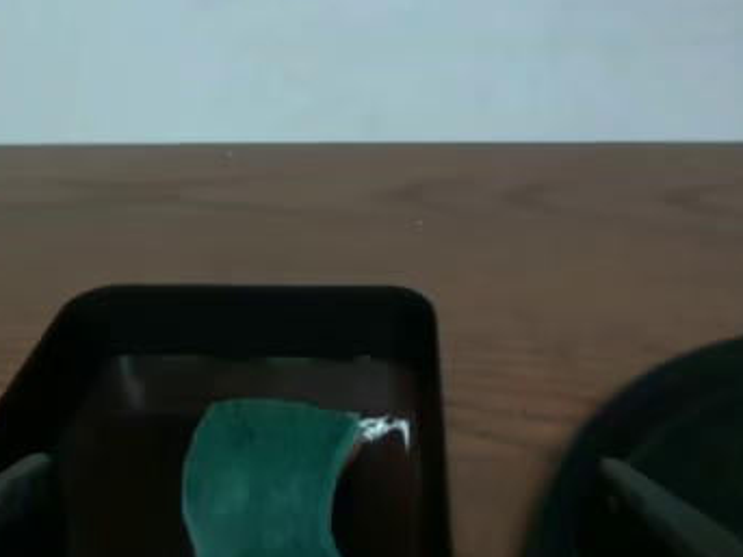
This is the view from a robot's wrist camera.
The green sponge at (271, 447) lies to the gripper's left.
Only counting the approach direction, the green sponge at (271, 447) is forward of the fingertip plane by 15 cm.
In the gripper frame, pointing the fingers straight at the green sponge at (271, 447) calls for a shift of 2 cm to the left and 13 cm down.
